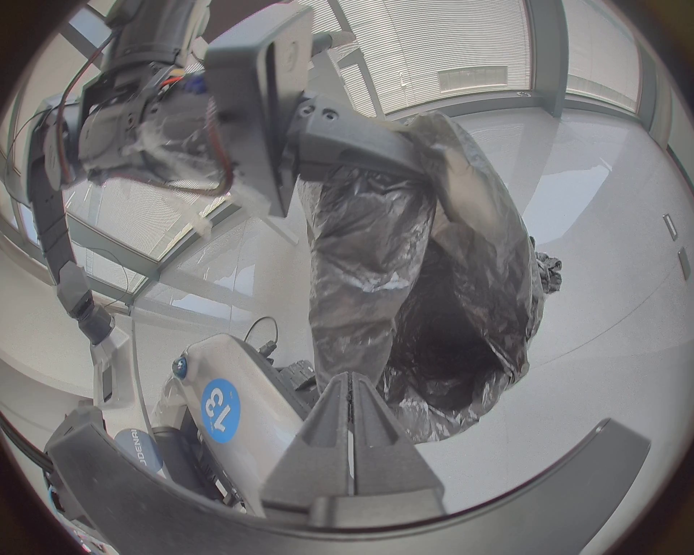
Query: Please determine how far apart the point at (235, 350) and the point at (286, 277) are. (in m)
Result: 0.334 metres
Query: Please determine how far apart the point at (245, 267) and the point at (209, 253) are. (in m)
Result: 0.408 metres
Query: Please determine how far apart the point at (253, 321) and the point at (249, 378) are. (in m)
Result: 0.384 metres
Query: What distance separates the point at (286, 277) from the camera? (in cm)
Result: 58.8 centimetres
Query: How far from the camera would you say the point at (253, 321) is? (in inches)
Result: 22.9 inches
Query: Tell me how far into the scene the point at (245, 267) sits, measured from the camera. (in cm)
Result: 70.3 centimetres
